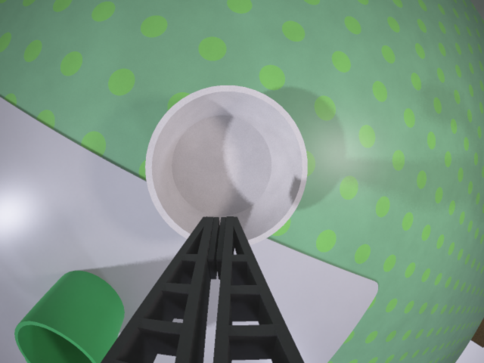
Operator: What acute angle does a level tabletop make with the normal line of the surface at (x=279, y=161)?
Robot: 15°
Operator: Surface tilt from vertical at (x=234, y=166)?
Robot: 90°
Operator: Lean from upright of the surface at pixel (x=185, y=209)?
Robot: 15°
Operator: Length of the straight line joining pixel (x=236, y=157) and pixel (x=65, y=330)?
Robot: 0.169 m
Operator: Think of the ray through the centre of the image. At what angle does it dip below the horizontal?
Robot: 77°
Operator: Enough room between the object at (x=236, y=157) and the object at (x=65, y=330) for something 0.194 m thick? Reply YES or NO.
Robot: NO
